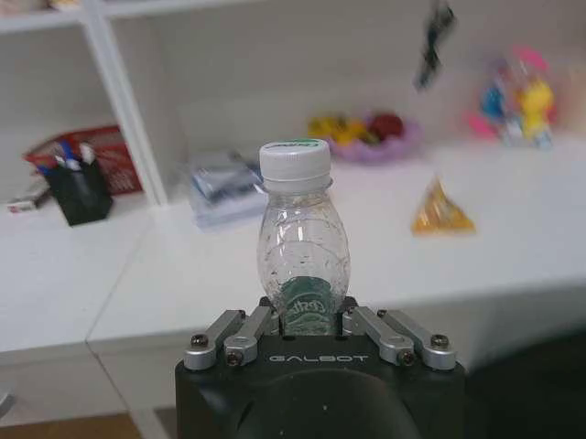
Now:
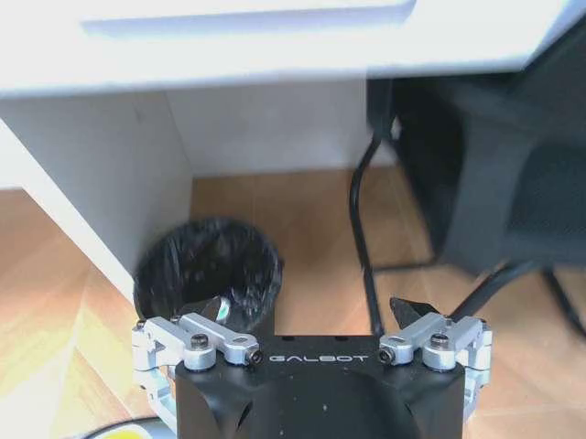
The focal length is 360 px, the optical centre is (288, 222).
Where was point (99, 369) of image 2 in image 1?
out of view
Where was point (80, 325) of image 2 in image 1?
out of view
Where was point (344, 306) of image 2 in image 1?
out of view
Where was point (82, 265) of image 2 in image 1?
out of view
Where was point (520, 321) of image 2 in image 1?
out of view
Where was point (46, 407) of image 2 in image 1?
out of view
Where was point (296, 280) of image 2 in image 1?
out of view
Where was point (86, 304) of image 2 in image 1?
out of view
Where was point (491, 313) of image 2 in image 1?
out of view
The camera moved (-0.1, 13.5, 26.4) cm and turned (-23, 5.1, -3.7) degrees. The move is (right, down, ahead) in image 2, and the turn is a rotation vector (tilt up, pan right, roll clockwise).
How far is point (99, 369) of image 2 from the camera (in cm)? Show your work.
Match in image 1: out of view, so can't triangulate
Depth by eye: about 77.8 cm
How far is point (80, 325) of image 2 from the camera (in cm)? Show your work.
Match in image 1: out of view, so can't triangulate
Depth by eye: about 85.1 cm
